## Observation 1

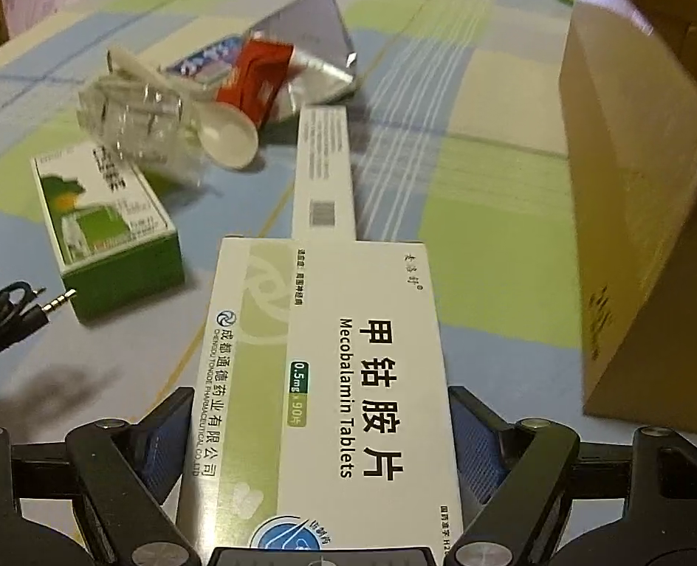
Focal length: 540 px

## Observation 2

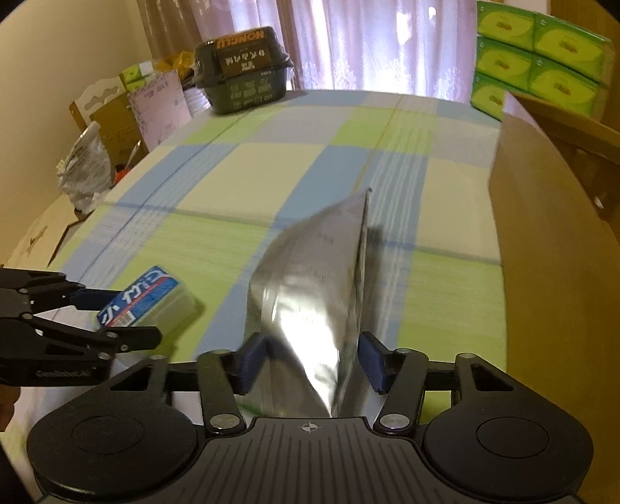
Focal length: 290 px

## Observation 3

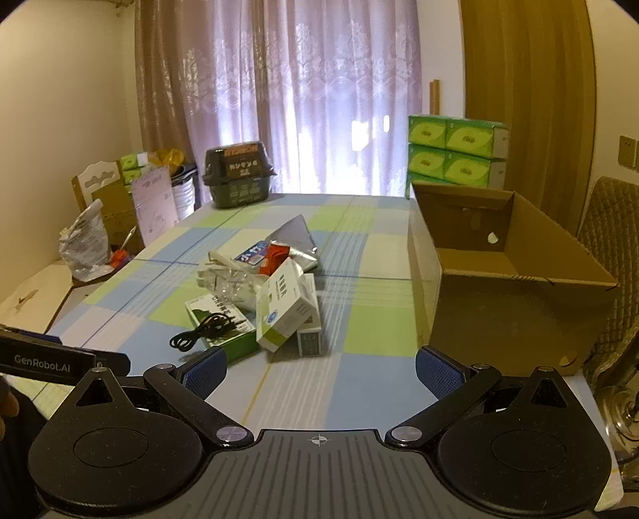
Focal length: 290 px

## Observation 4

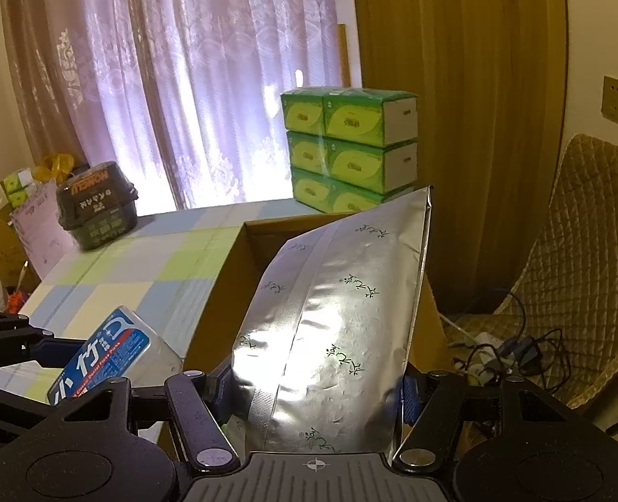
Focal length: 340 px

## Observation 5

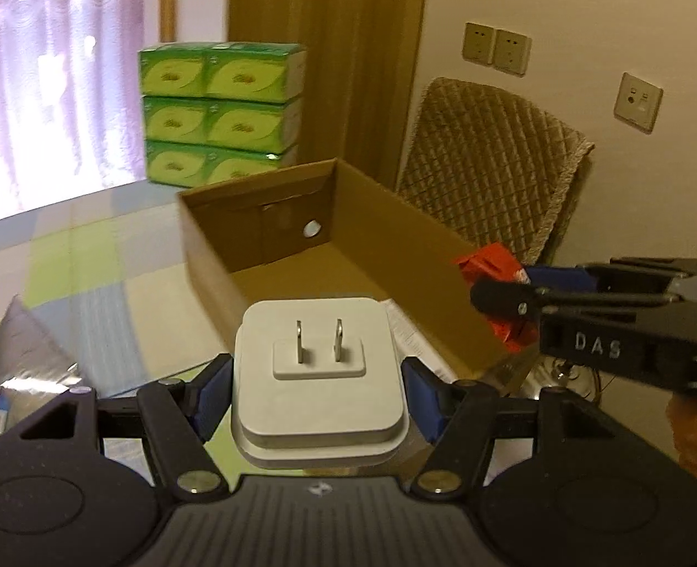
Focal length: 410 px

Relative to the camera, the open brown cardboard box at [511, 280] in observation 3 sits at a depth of 0.21 m.
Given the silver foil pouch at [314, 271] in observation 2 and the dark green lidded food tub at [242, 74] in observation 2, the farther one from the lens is the dark green lidded food tub.
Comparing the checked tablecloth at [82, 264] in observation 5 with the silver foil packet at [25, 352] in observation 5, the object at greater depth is the checked tablecloth.
